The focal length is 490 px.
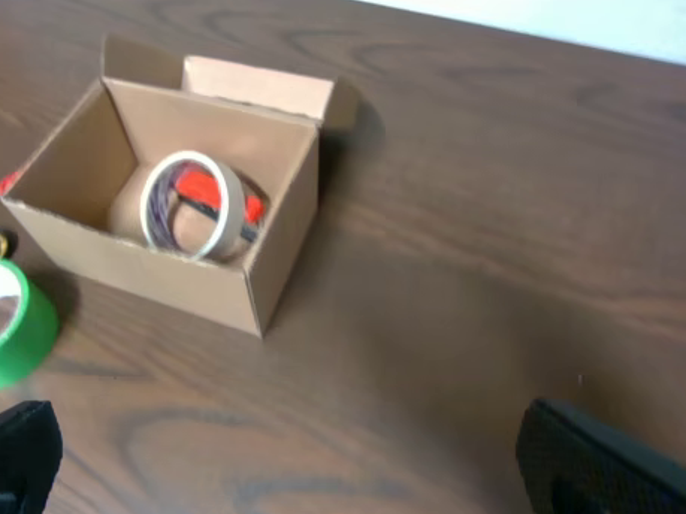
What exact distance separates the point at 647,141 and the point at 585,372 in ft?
0.875

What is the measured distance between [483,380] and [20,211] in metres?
0.355

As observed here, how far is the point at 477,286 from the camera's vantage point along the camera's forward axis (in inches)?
16.10

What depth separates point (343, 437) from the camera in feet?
1.108

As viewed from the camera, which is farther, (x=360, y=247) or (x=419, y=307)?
(x=360, y=247)

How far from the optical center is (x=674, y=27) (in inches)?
22.05

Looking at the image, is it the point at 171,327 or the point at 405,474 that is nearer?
the point at 405,474

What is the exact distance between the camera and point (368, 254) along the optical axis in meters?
0.420

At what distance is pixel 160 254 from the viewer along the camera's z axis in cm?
29.8

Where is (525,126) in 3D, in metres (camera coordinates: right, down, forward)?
(0.182, -0.132, 0.514)

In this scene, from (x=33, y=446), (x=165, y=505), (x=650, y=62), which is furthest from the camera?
(x=650, y=62)

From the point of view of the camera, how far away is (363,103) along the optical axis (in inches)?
20.62

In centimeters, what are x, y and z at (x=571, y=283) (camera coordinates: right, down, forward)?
(18.3, 2.1, 41.5)

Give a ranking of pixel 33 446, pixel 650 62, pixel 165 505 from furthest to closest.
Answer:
pixel 650 62 → pixel 165 505 → pixel 33 446

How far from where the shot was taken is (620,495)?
7.2 centimetres

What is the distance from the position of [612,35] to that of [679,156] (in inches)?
6.94

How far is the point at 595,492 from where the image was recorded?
0.078 metres

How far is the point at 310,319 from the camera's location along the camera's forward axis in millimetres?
384

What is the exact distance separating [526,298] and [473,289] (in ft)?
0.137

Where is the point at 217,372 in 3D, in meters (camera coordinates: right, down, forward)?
(-0.095, 0.087, 0.356)

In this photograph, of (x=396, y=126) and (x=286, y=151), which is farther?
(x=396, y=126)

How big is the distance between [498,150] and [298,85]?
0.674 feet

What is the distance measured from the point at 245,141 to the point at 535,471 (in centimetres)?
34.3
